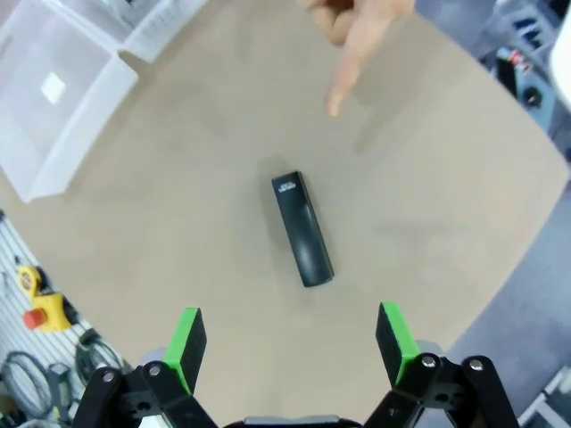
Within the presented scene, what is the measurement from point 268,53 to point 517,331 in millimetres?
1620

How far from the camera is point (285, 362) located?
36.1 cm

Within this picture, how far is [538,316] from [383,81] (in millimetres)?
1570

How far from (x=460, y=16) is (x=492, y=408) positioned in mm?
1658

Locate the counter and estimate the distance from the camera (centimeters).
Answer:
(178, 231), 36.2 centimeters

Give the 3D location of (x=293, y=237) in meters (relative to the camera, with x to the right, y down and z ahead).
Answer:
(0.006, 0.016, 0.300)

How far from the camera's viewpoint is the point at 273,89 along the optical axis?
341mm

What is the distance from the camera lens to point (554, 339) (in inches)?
47.32

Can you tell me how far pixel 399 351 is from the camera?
101mm

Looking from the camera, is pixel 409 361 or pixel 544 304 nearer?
pixel 409 361

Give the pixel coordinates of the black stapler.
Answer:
(302,229)

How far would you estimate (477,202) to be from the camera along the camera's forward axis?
327mm

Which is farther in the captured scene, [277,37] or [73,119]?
[277,37]

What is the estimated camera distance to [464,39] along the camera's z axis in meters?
1.158

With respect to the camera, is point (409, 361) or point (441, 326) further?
point (441, 326)

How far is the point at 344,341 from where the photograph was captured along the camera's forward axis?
13.87 inches

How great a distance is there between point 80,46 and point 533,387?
2.209 metres

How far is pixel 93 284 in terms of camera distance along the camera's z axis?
379mm

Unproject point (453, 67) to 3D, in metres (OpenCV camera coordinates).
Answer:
(0.199, -0.182, 0.319)
